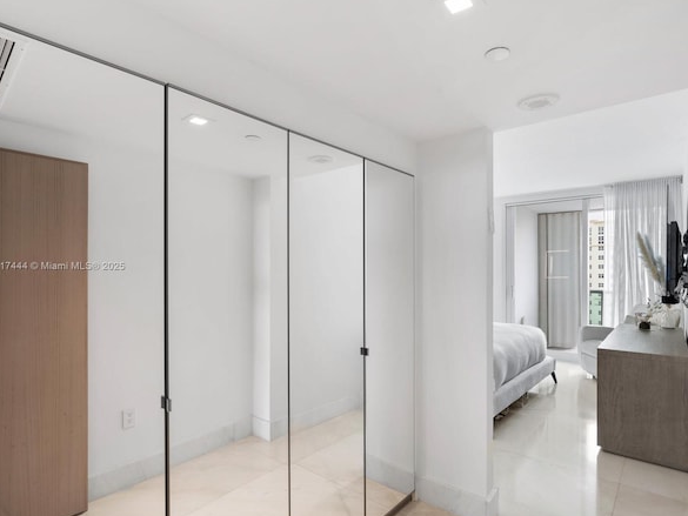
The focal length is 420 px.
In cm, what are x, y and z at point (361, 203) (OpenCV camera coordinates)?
(9, -29, 221)

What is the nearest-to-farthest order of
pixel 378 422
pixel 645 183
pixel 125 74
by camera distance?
pixel 125 74, pixel 378 422, pixel 645 183

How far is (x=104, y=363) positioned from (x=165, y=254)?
0.37 m

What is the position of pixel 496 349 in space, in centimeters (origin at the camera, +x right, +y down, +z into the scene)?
(141, 85, 378)

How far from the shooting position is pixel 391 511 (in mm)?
2388

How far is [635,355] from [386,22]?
3213 mm

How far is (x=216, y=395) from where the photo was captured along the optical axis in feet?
4.97

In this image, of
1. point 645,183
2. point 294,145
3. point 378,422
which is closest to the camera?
point 294,145

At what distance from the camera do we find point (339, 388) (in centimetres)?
207

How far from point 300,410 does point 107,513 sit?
80cm

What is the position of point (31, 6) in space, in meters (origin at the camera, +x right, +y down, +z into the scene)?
(-0.81, -0.65, 1.10)

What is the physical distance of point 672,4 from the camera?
1260mm

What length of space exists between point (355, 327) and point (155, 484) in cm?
115

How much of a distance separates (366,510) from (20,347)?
6.14ft

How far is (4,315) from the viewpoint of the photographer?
1.07 m

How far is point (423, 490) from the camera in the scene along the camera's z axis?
2559 mm

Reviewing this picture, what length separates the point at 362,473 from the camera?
2.21m

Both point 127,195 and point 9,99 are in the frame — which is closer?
point 9,99

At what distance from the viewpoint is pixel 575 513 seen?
2.45m

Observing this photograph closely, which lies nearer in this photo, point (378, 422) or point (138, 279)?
point (138, 279)

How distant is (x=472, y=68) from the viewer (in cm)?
172

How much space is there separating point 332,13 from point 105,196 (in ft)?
3.06
